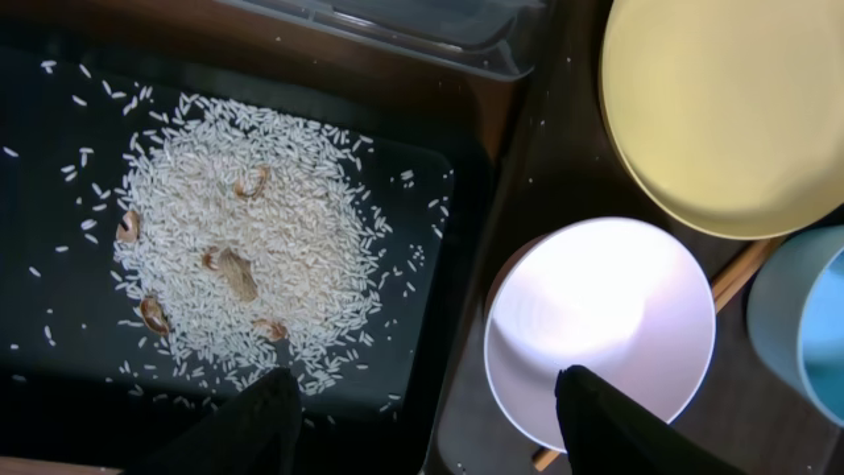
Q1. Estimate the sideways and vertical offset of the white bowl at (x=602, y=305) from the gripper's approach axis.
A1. Right 10.4 centimeters, down 7.4 centimeters

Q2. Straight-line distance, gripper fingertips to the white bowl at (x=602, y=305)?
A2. 18.8 centimeters

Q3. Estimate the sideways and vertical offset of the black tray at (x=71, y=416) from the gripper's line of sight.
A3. Left 18.4 centimeters, down 10.8 centimeters

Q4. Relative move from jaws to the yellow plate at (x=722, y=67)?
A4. Right 17.1 centimeters, up 5.3 centimeters, forward 19.1 centimeters

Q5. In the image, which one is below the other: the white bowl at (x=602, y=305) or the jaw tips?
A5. The jaw tips

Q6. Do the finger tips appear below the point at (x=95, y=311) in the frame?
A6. Yes

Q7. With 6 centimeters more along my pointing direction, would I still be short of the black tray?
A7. Yes

